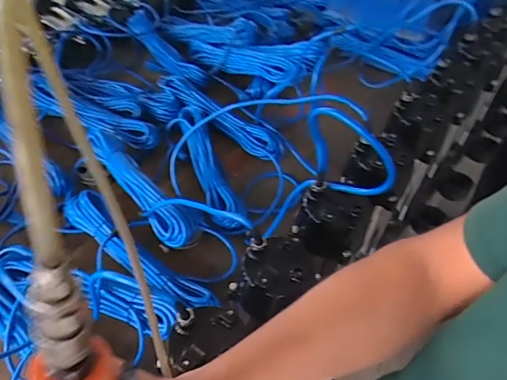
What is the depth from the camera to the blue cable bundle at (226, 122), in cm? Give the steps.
Edges: (167, 76), (280, 157)
Physical size across the view ≈ 31.9 cm
Apparent size = √((280 − 167)² + (157 − 76)²) = 139 px
Focal length ≈ 430 px
Distance = focal length × physical size ÷ apparent size = 430 × 31.9 ÷ 139 = 98.7 cm
